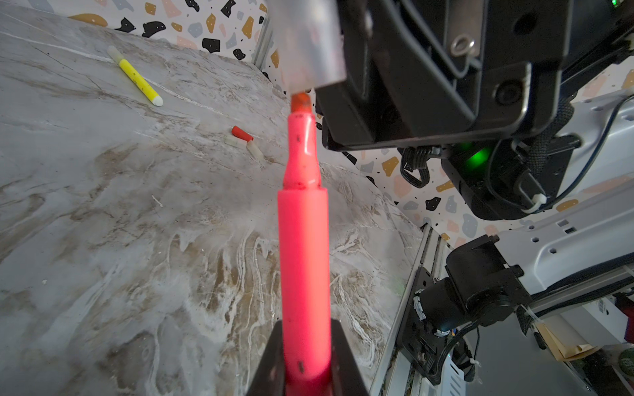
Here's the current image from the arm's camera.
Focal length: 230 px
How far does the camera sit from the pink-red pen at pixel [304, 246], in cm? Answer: Roughly 6.4 centimeters
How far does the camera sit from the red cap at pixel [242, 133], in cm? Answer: Roughly 41.9 centimeters
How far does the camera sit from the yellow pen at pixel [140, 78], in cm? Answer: Roughly 36.3 centimeters
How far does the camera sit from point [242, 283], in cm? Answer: Roughly 24.9 centimeters
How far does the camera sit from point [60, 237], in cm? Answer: Roughly 18.9 centimeters
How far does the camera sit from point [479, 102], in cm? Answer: Roughly 8.4 centimeters
